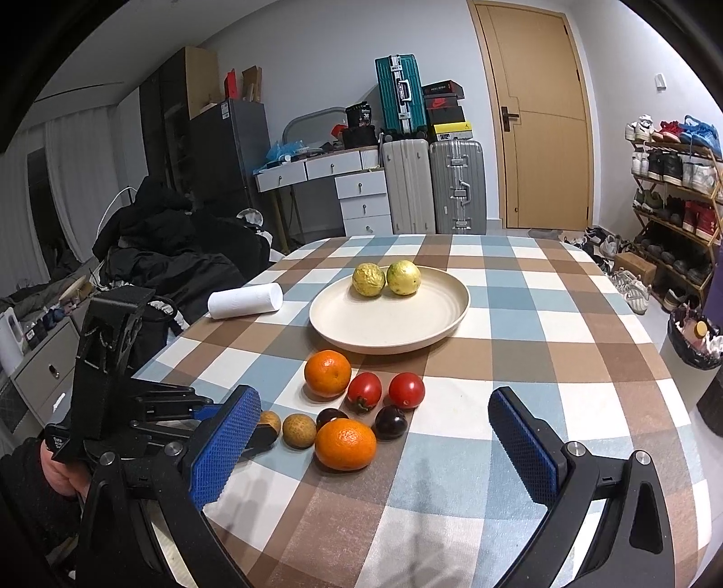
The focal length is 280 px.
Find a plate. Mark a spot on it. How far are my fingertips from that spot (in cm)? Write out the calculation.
Where the fingertips would meet: at (377, 389), depth ≈ 12.9 cm
Plate: at (390, 323), depth ≈ 37.3 cm
Ahead = object depth − fingertip depth = 37.3 − 12.9 = 24.4 cm
Right of the fingertips ≈ 1.9 cm
Down from the fingertips ≈ -2.2 cm
Distance = √(ahead² + right² + down²) = √(24.4² + 1.9² + (-2.2)²) = 24.6 cm
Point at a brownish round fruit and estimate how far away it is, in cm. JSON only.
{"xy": [299, 427], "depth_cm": 20.9}
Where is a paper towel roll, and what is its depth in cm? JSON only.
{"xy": [260, 299], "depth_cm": 41.7}
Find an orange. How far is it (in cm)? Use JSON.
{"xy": [345, 443], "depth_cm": 17.8}
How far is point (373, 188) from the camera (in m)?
1.934
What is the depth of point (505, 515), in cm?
14.5
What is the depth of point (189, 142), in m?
1.836
